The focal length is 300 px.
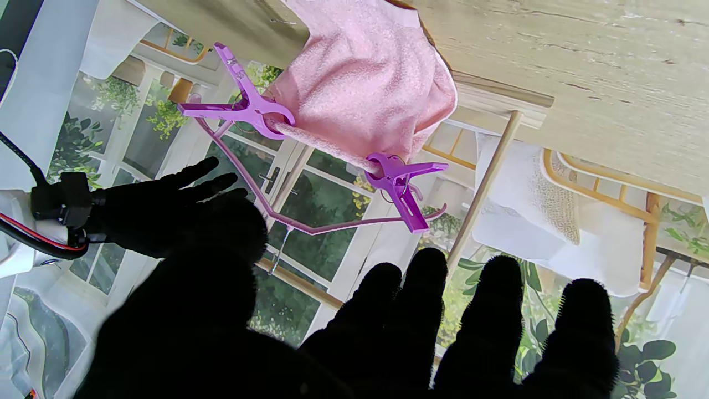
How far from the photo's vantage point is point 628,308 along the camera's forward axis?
505mm

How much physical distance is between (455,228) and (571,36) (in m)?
0.439

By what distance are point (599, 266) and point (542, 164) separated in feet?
0.679

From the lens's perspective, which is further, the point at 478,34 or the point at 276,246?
the point at 276,246

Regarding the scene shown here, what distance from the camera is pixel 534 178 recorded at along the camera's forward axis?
1.949ft

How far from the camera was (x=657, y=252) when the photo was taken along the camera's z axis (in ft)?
1.640

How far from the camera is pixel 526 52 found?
0.283 m

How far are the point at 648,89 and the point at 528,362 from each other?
0.503 meters

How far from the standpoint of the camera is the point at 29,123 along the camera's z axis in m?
0.881

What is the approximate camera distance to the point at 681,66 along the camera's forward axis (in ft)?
0.720

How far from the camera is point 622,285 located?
51.2cm

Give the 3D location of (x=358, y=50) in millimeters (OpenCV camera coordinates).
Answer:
(-6, -213, 428)

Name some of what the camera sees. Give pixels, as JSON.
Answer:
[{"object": "towel", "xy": [365, 83]}]

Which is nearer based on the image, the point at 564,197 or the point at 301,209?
the point at 564,197

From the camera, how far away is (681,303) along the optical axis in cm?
47.9

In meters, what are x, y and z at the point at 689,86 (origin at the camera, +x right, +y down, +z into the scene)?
(0.260, -0.091, 0.234)

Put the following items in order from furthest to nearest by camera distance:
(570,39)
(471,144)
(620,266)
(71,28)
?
1. (71,28)
2. (471,144)
3. (620,266)
4. (570,39)

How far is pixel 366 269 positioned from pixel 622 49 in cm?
55.3
